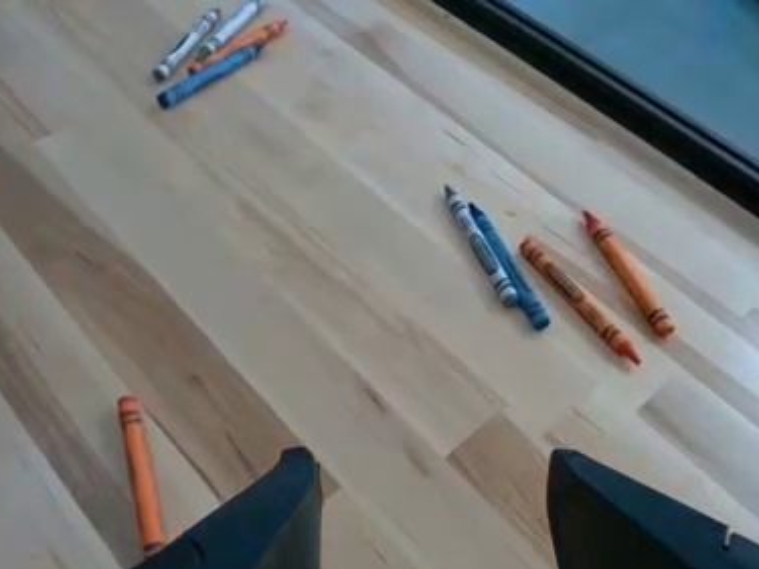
<question>What lateral offset separates the grey crayon at (x=458, y=203) from the gripper's fingertips?</question>
<answer>3.2 centimeters to the right.</answer>
<question>right of the claw: the red-orange crayon at (x=575, y=294)? Answer yes or no.</question>
<answer>Yes.</answer>
<question>Sideways, where's the orange crayon at (x=130, y=405) compared to the fingertips?</question>
<answer>12.1 centimeters to the left.</answer>
